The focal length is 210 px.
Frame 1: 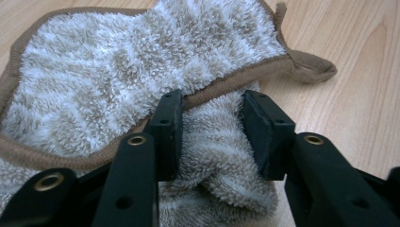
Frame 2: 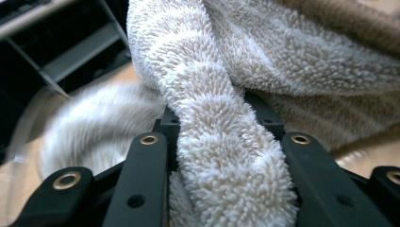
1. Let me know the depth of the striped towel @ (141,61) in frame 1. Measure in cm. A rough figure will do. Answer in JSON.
{"estimate_cm": 10}
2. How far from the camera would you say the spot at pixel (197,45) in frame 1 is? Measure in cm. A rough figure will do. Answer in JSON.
{"estimate_cm": 11}
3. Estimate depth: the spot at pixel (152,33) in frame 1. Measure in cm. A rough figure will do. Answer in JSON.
{"estimate_cm": 10}
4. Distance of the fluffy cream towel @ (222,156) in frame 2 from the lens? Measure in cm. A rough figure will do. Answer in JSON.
{"estimate_cm": 7}
